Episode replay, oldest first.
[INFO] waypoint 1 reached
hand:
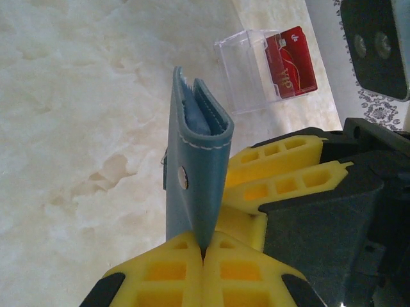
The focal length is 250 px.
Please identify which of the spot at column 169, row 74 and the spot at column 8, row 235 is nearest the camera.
the spot at column 8, row 235
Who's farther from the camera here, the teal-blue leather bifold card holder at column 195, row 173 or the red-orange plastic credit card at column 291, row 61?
the red-orange plastic credit card
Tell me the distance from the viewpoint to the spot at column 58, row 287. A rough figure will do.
roughly 199 mm
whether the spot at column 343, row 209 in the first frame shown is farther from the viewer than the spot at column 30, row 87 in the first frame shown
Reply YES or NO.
NO
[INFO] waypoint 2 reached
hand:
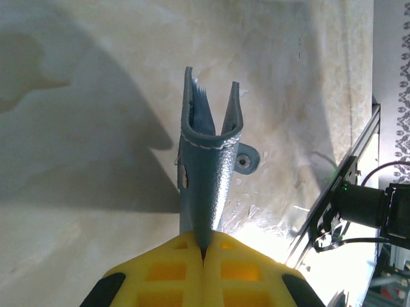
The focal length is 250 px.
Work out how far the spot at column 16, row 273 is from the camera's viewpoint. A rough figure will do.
roughly 112 mm
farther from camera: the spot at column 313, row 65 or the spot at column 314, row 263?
the spot at column 314, row 263
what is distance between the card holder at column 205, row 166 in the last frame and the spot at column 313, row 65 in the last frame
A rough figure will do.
roughly 303 mm
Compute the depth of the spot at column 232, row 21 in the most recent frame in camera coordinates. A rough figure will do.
roughly 193 mm
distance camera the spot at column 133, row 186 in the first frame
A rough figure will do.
roughly 252 mm
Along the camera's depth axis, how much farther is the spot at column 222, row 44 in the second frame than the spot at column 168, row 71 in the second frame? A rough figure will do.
roughly 32 mm
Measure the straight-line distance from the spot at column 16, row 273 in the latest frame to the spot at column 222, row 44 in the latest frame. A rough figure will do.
roughly 185 mm
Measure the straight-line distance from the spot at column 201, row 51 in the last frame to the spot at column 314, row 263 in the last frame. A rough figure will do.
roughly 380 mm
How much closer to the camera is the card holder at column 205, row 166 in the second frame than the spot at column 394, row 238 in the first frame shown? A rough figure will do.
26 mm
